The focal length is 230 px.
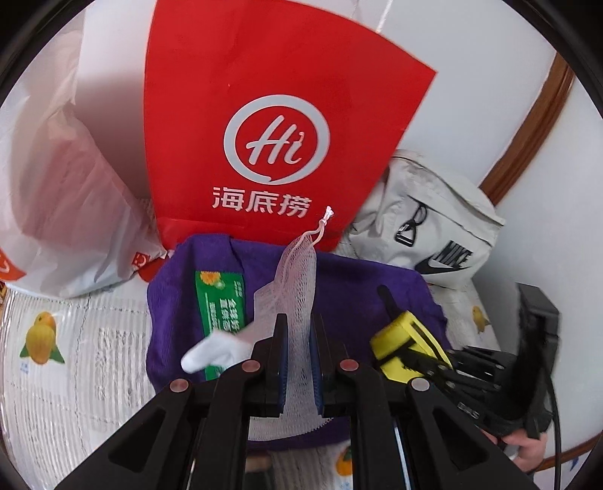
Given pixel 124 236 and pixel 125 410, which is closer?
pixel 125 410

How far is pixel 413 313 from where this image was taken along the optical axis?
303mm

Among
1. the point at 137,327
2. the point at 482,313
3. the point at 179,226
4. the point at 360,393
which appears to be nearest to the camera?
the point at 360,393

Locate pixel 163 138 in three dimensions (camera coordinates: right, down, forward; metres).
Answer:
(-0.107, -0.099, 0.142)

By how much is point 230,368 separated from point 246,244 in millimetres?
187

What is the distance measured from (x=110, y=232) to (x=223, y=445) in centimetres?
21.6

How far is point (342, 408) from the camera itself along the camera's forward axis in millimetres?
66

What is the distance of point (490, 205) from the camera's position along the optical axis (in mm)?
336

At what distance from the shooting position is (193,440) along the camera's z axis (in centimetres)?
5.2

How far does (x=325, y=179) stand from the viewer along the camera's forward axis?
0.670 feet

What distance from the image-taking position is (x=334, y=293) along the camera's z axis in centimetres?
29.1

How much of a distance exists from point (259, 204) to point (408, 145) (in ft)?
0.98

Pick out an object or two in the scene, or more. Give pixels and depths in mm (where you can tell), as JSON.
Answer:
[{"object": "red paper bag", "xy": [271, 124], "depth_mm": 152}, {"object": "white plastic bag", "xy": [56, 189]}, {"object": "purple towel", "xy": [339, 279], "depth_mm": 301}, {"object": "white mesh bag", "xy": [297, 279]}, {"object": "fruit-print cloth", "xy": [56, 358]}]

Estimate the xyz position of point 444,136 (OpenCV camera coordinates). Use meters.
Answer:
(0.281, -0.239, 0.328)

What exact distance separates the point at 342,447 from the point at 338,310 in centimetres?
16.7

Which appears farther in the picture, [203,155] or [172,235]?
[172,235]

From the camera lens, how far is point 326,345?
9.1cm

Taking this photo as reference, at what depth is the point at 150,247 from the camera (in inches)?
9.28
